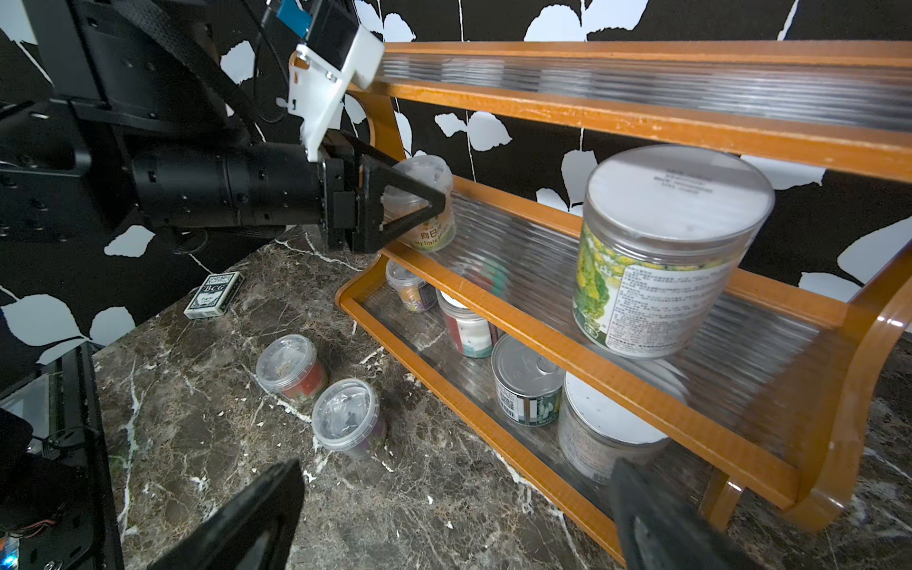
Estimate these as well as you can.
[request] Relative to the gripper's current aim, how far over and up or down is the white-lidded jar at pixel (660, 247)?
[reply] 9.9 cm to the right; 3.8 cm up
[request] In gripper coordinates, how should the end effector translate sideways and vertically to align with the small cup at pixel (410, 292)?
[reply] 6.0 cm to the left; 10.5 cm down
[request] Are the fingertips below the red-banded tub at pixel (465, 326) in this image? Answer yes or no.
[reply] Yes
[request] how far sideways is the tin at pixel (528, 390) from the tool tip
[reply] 7.0 cm to the right
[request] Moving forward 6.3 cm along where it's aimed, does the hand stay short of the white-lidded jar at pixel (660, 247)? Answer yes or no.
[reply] Yes
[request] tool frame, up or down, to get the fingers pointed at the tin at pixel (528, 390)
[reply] Down
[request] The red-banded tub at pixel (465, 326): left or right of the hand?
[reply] Right
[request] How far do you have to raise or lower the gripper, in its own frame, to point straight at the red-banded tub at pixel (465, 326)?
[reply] 10.5 cm down
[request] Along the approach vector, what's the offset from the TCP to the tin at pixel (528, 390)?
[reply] 16.8 cm
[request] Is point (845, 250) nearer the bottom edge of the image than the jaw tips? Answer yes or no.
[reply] No
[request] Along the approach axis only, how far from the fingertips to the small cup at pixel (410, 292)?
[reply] 32.5 cm
